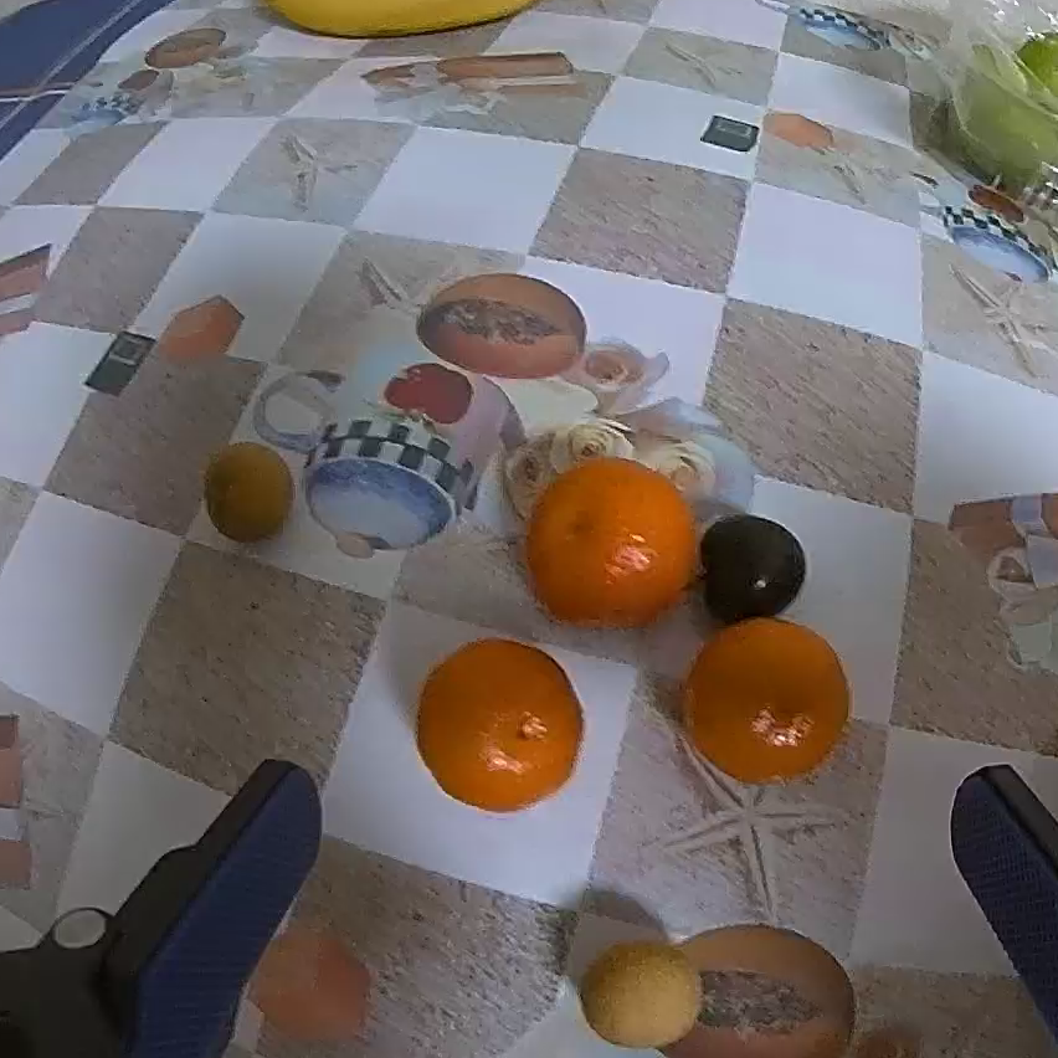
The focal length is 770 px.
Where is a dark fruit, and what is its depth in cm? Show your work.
Position in the image: (750, 561)
Edges: (702, 572), (805, 562)
Apparent span = √((805 − 702)² + (572 − 562)²) = 103 px
Physical span ≈ 2.6 cm
Distance from the camera = focal length × physical span ÷ apparent span = 770 × 2.6 ÷ 103 = 19.4 cm
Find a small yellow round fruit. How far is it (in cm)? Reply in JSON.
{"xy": [640, 994], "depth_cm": 13.6}
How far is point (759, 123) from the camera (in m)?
0.279
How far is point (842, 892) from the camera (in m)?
0.167
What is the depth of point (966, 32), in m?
0.258
